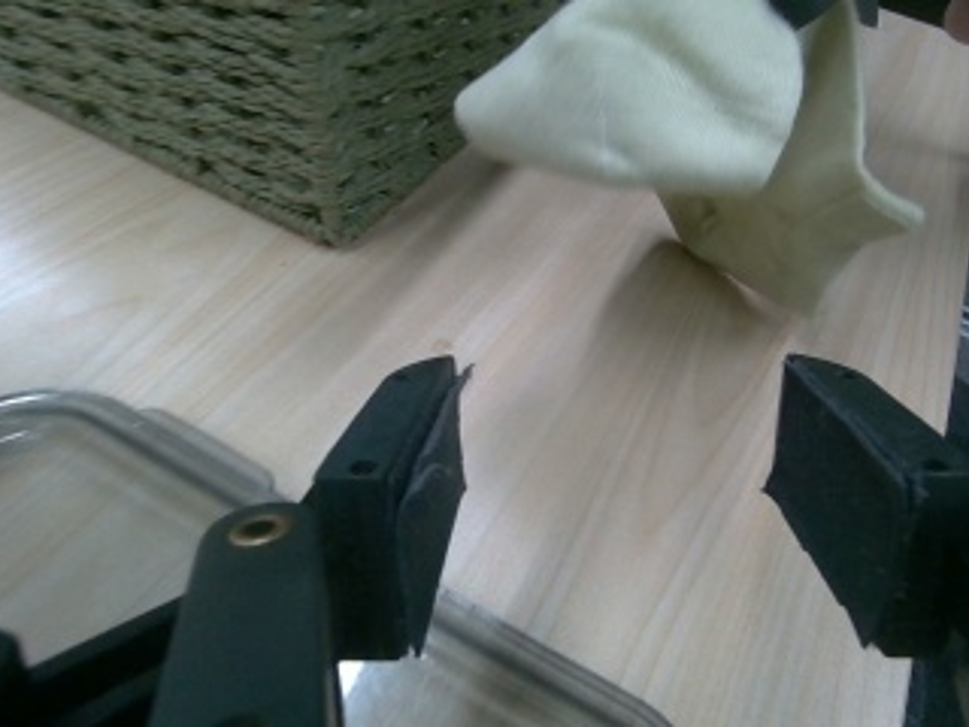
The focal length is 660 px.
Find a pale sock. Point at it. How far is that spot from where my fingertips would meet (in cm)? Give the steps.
Where the fingertips would meet: pixel (614, 406), depth ≈ 11.4 cm
Pale sock: pixel (643, 95), depth ≈ 12.5 cm
Forward = object depth - fingertip depth = 12.5 - 11.4 = 1.1 cm
Right of the fingertips ≈ 0.7 cm
Down from the fingertips ≈ -5.9 cm
Total distance = sqrt(forward^2 + right^2 + down^2) = sqrt(1.1^2 + 0.7^2 + (-5.9)^2) = 6.0 cm
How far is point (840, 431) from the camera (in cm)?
8.5
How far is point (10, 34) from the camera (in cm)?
22.3
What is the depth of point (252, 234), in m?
0.221
